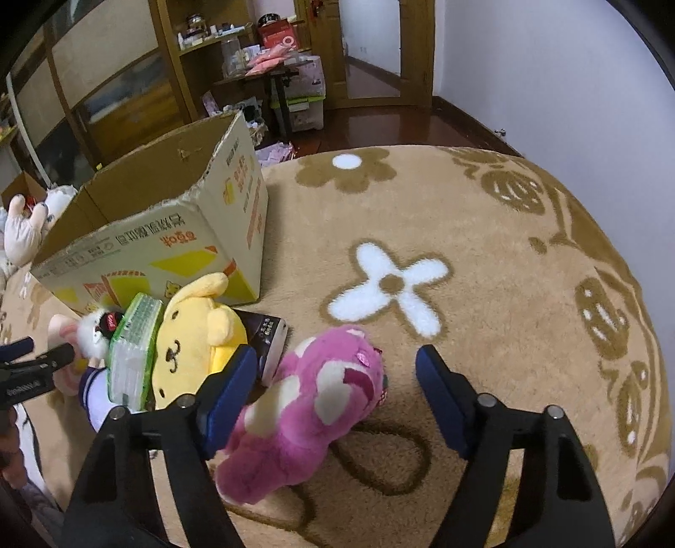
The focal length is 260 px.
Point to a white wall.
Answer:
(570,84)

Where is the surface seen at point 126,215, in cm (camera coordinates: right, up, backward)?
(-27.5, 8.5, -25.1)

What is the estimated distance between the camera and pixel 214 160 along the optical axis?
5.36 inches

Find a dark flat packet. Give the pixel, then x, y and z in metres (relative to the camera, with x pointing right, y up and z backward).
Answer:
(270, 337), at (-0.043, -0.037, -0.163)

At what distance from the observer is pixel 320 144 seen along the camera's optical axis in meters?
1.25

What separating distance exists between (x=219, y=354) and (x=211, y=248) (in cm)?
6.4

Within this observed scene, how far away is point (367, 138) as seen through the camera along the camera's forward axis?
127.4cm

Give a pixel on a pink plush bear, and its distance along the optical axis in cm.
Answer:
[321,401], 10.1 cm

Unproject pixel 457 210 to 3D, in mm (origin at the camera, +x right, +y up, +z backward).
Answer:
(120, 69, -231)

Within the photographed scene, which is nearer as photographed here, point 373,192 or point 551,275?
point 551,275

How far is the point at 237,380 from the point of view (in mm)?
89

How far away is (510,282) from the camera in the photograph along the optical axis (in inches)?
6.98

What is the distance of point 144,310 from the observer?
0.476ft

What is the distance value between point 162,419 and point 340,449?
10.9cm

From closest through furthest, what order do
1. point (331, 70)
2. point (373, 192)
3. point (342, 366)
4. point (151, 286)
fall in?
point (342, 366) < point (151, 286) < point (373, 192) < point (331, 70)

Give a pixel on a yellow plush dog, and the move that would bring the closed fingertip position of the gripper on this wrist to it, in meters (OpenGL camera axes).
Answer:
[190,342], offset (-0.078, 0.004, 0.010)

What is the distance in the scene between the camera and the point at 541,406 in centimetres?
12.3

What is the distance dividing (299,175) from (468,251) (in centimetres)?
20.4

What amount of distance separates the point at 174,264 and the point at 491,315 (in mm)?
226

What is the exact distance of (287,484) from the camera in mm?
98

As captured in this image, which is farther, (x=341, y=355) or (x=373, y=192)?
(x=373, y=192)
